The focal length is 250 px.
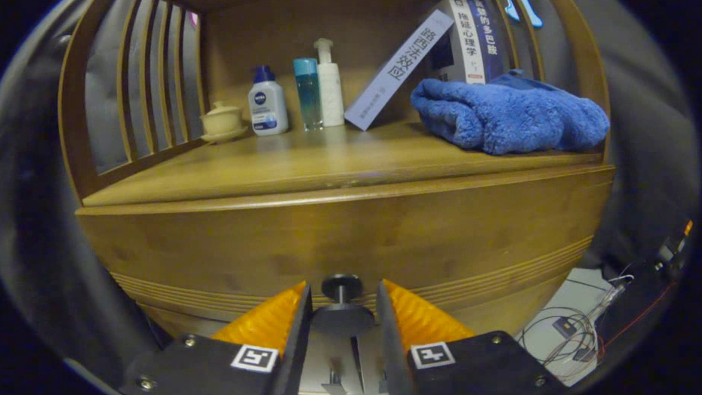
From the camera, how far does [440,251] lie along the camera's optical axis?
0.506ft

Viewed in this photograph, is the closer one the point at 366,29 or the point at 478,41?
the point at 478,41

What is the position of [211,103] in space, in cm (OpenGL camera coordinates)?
(-29.9, 22.9, -43.4)

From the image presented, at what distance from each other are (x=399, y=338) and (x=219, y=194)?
139 mm

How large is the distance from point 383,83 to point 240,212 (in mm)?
264

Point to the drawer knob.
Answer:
(340, 287)

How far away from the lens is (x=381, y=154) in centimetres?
18.3

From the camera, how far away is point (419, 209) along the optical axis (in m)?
0.14

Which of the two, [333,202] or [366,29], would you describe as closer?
[333,202]

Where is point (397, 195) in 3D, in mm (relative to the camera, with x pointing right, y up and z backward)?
(25, 1, -134)

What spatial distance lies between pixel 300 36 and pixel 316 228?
0.47 meters

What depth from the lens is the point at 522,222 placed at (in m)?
0.15

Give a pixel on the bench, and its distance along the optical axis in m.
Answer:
(280, 164), 0.182 m

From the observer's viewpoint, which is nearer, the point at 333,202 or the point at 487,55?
the point at 333,202

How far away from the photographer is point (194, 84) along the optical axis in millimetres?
377

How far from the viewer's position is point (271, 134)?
0.39 m

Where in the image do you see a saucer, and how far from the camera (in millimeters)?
(222, 138), 376 millimeters

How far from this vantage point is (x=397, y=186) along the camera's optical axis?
14.4cm

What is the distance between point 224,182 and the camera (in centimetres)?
15.1

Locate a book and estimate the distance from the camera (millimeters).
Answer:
[397,70], 283 millimeters

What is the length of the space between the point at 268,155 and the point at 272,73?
0.25 meters
